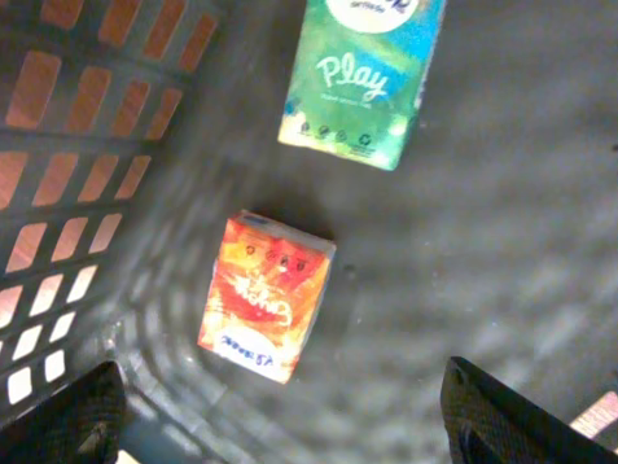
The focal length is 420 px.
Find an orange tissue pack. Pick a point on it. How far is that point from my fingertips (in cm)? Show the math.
Where the fingertips would meet: pixel (281, 383), depth ≈ 9.5 cm
Orange tissue pack: pixel (272, 267), depth ≈ 19.7 cm
Ahead = object depth − fingertip depth = 19.7 − 9.5 = 10.2 cm
Right of the fingertips ≈ -0.5 cm
Down from the fingertips ≈ -1.8 cm
Straight-line distance = √(ahead² + right² + down²) = √(10.2² + (-0.5)² + (-1.8)²) = 10.4 cm
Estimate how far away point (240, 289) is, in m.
0.205
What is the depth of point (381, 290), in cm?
21.3
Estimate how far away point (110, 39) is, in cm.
14.9
